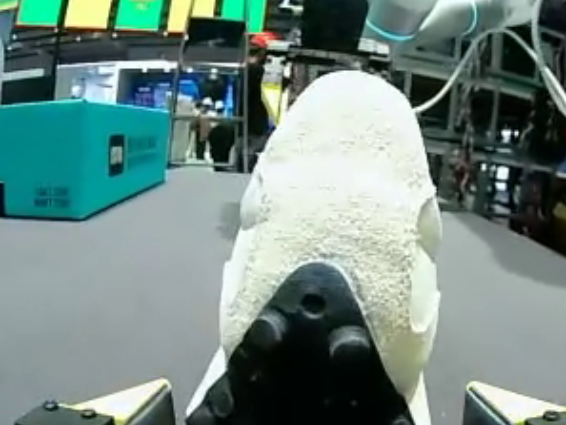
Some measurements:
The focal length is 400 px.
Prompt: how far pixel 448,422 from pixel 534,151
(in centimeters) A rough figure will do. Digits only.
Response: 288

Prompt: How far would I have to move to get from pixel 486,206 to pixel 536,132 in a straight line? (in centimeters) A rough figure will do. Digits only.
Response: 67

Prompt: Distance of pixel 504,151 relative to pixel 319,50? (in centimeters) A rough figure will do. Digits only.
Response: 263

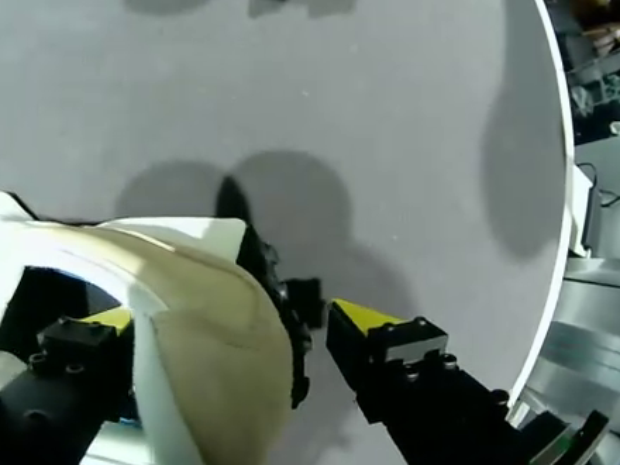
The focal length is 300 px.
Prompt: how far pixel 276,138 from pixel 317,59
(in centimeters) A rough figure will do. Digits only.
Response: 6

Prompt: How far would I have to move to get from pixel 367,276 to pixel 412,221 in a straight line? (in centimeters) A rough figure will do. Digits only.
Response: 4

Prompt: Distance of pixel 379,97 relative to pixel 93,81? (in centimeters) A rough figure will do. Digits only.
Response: 17

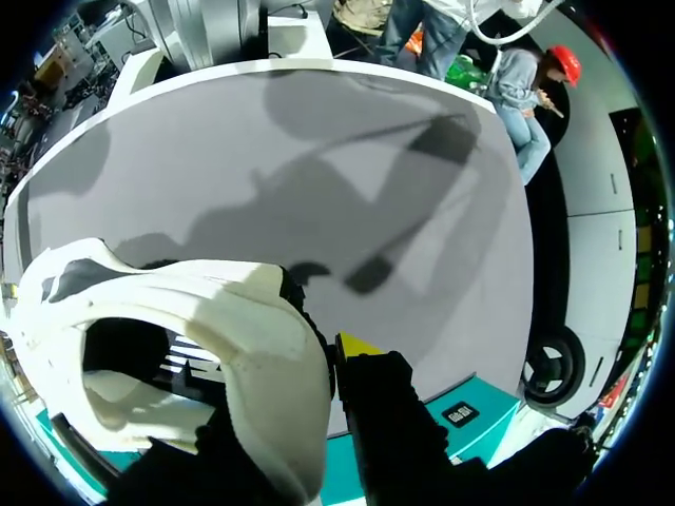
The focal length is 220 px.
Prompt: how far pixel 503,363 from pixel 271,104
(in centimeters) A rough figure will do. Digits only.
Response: 74

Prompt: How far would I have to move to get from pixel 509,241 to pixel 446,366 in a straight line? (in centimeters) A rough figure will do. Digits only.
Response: 30

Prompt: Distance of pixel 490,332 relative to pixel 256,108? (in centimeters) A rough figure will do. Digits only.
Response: 60

